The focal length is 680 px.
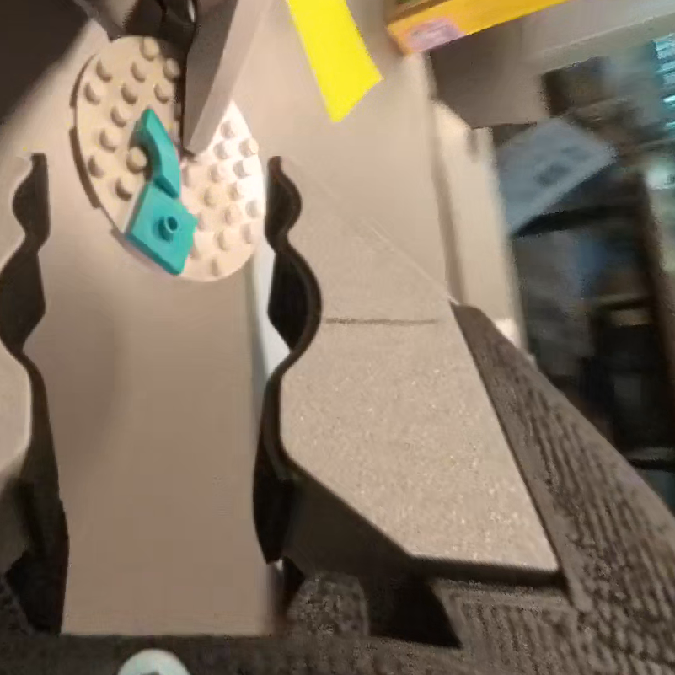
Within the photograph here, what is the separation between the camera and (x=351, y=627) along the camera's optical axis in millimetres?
64

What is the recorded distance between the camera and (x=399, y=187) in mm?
456

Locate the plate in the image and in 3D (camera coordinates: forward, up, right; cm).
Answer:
[222,233], at (16.4, 2.7, -2.9)

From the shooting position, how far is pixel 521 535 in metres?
0.076

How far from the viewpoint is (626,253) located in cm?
545.4

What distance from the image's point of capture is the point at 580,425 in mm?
88

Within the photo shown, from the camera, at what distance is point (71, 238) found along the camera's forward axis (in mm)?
187

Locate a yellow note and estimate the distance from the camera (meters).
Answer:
(331, 44), 0.384 meters

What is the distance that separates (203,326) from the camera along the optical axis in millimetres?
245

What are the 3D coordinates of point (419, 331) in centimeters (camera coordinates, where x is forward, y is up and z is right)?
(9.6, 0.2, 0.9)

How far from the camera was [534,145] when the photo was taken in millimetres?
2533
